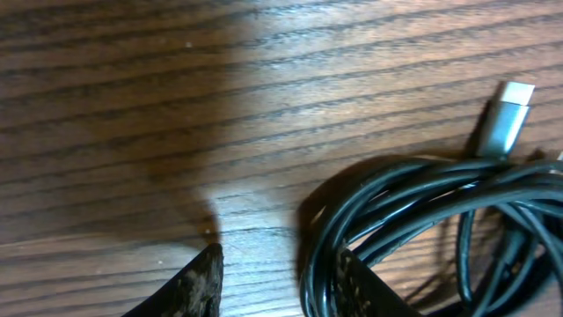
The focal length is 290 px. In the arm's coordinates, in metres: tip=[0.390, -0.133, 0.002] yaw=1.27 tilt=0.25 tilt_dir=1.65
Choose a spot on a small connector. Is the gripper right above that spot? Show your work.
Small connector: pixel (507, 114)
Spot straight below the gripper: (273, 242)
Gap right in the picture ≈ 0.086 m
Gap up in the picture ≈ 0.044 m
Picture right, in the arm's axes = (cos(yaw), sin(yaw)) = (cos(1.27), sin(1.27)) = (0.296, 0.955)
Picture up, in the arm's axes = (-sin(yaw), cos(yaw)) = (-0.955, 0.296)
Move = gap right × picture right + gap up × picture up = 0.086 × (0.296, 0.955) + 0.044 × (-0.955, 0.296) = (-0.017, 0.095) m
Target = tip + move = (0.390, -0.133) + (-0.017, 0.095) = (0.373, -0.038) m
Length of the move = √((-0.017)² + 0.095²) = 0.097 m
Lined up (within 0.02 m)? 0.097 ≥ 0.02, so no
